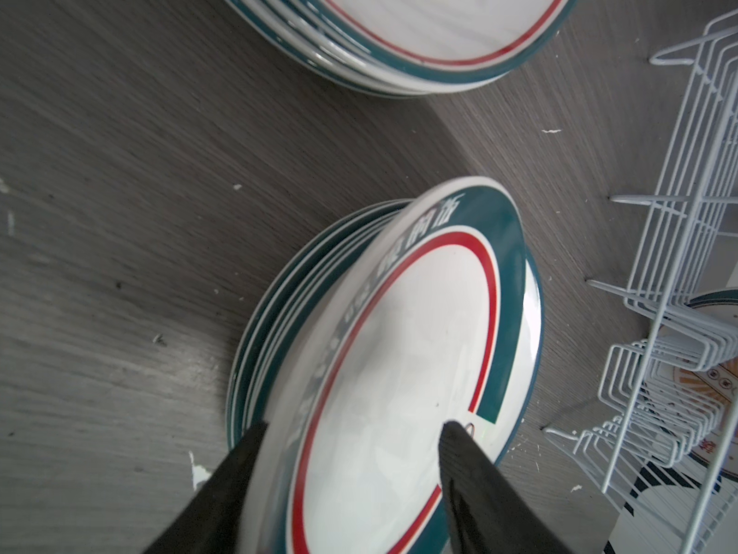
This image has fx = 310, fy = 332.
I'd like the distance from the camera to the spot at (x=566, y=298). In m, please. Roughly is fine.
0.30 m
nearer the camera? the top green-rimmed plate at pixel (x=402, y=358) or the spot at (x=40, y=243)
The spot at (x=40, y=243)
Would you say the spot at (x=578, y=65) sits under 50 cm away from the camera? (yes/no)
Yes
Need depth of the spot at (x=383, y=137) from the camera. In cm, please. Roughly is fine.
15 cm
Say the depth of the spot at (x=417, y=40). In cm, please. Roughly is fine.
10 cm
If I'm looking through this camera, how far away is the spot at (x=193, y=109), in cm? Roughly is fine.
11 cm
